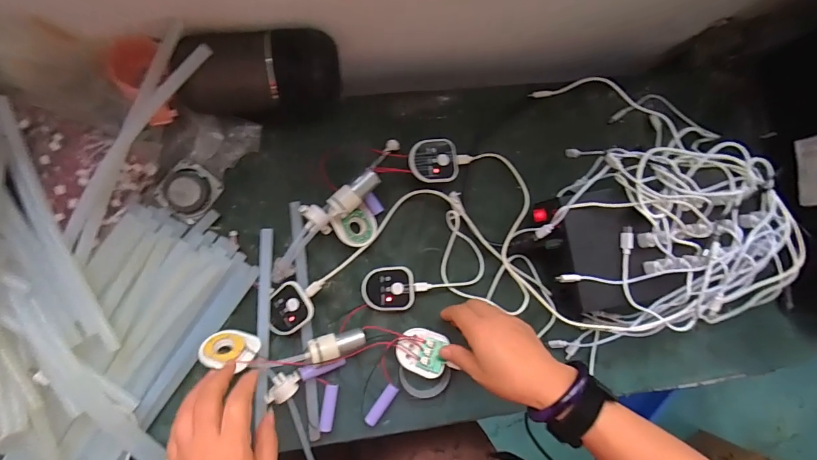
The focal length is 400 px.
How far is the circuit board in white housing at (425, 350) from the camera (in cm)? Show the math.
Endpoints: (396, 344), (449, 344)
Physical size ~ 6.1 cm
Size in the image = 449 - 396 = 53 px
Depth = focal length * physical size / size in the image = 400 * 6.1 / 53 = 46.0 cm
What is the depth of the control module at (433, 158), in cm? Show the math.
Endpoints: (407, 162), (458, 162)
Physical size ~ 6.0 cm
Size in the image = 458 - 407 = 51 px
Depth = focal length * physical size / size in the image = 400 * 6.0 / 51 = 47.1 cm
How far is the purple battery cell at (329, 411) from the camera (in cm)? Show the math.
Endpoints: (332, 383), (324, 433)
Physical size ~ 5.7 cm
Size in the image = sqrt((332 - 324)**2 + (433 - 383)**2) = 51 px
Depth = focal length * physical size / size in the image = 400 * 5.7 / 51 = 44.7 cm
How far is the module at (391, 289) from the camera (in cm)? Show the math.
Endpoints: (360, 289), (415, 289)
Physical size ~ 6.3 cm
Size in the image = 415 - 360 = 55 px
Depth = focal length * physical size / size in the image = 400 * 6.3 / 55 = 45.8 cm
